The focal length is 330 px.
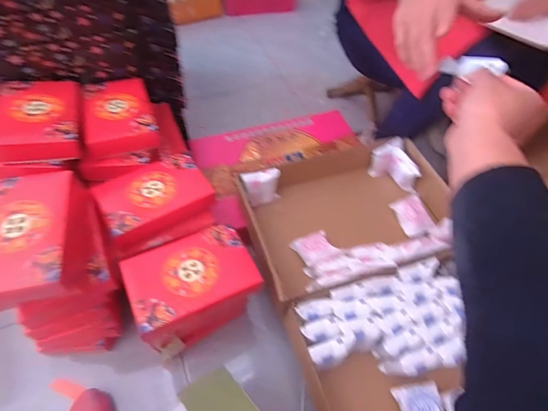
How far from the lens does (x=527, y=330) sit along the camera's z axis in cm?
19.0

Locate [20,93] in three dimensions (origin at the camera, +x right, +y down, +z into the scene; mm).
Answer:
(-503, -222, 651)

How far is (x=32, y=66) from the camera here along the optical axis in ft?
2.197

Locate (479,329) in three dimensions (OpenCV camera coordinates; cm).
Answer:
(13.3, 8.0, 21.3)

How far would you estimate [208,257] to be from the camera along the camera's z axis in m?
0.539

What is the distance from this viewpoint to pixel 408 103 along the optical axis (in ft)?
2.628

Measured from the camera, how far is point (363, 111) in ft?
3.640

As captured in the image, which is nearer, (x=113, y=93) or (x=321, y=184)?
(x=113, y=93)

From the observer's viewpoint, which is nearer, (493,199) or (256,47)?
(493,199)

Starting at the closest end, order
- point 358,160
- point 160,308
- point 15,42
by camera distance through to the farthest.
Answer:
point 160,308
point 15,42
point 358,160

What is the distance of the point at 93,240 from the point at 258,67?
3.415ft

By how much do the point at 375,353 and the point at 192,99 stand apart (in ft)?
3.084

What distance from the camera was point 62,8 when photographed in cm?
60.7

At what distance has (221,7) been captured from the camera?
1.495 meters

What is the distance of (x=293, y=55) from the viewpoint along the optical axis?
147.3cm

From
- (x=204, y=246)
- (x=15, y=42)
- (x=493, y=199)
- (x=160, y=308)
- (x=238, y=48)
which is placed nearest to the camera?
(x=493, y=199)

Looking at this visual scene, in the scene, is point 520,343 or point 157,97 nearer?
point 520,343

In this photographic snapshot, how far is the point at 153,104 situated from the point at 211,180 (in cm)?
23.0

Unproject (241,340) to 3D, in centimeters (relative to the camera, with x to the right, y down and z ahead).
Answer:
(-8.6, 35.3, 86.2)

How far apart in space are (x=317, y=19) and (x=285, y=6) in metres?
0.167

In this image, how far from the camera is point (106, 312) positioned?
60.2cm

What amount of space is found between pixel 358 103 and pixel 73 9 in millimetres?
844

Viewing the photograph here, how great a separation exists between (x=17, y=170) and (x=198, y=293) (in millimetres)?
408
